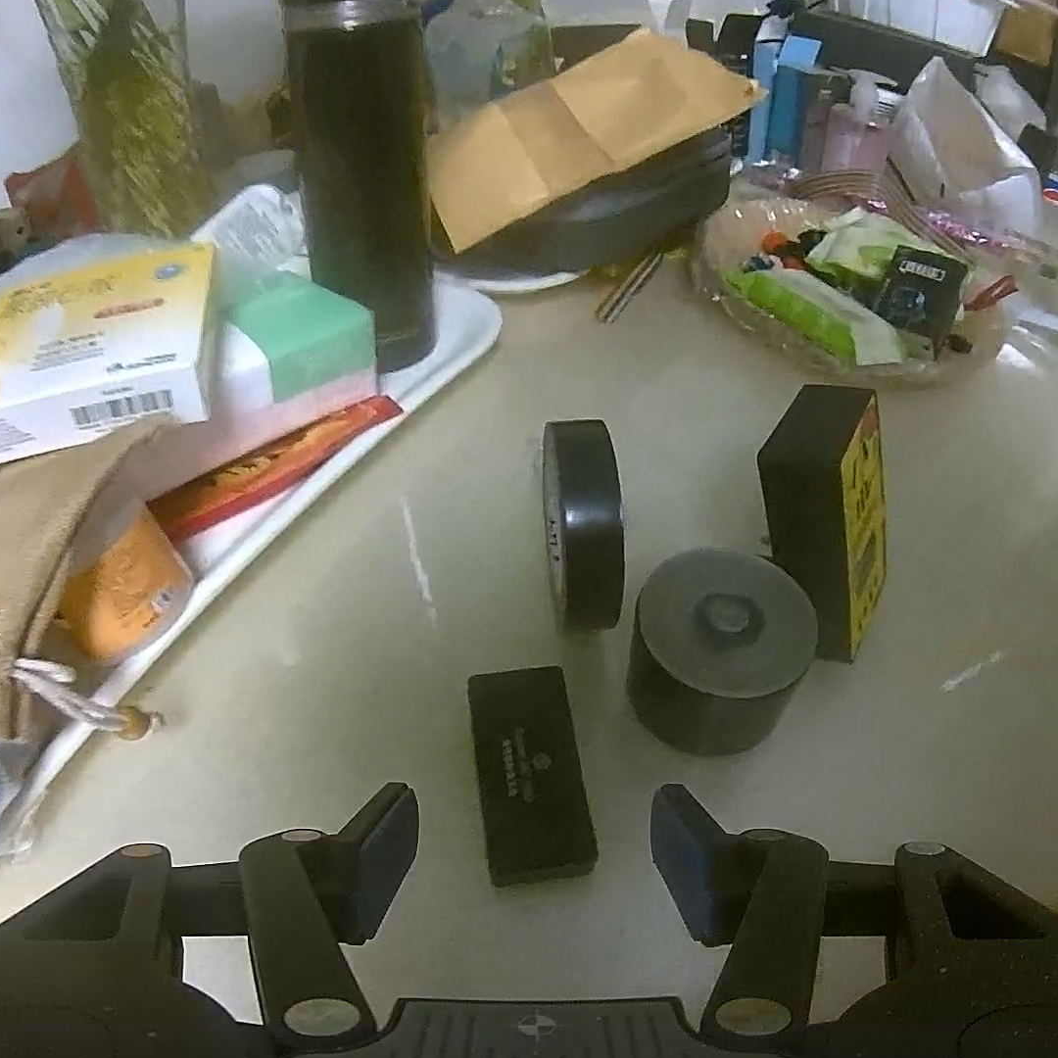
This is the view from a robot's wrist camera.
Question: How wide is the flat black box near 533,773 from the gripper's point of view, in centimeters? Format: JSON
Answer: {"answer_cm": 3.2}

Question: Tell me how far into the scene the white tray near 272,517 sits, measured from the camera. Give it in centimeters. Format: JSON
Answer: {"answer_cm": 27.7}

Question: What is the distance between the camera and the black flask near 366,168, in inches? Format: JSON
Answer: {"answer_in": 11.1}

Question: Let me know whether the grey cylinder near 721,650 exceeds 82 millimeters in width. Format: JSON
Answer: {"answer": false}

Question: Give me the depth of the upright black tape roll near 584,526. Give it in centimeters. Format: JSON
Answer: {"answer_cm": 21.6}

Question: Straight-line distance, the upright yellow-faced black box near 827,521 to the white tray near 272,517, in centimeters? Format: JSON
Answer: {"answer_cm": 20.7}

